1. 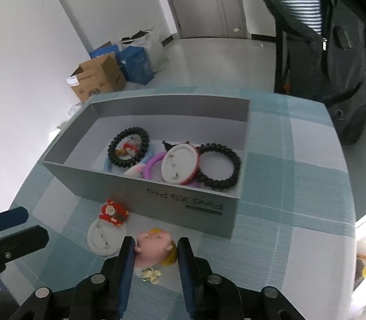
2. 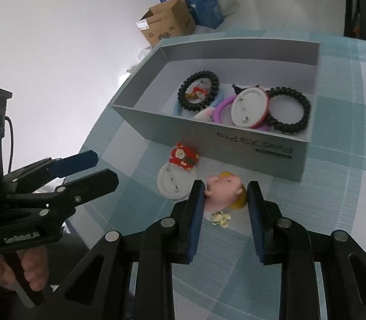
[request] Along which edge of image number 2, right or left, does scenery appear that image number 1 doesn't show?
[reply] left
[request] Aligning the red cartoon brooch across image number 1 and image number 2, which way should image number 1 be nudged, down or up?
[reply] up
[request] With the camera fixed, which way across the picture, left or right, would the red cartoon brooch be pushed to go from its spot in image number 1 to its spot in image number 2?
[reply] right
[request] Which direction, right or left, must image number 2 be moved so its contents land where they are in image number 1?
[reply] left
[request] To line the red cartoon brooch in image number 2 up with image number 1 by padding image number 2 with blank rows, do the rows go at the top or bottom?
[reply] top
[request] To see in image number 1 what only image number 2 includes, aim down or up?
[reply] down
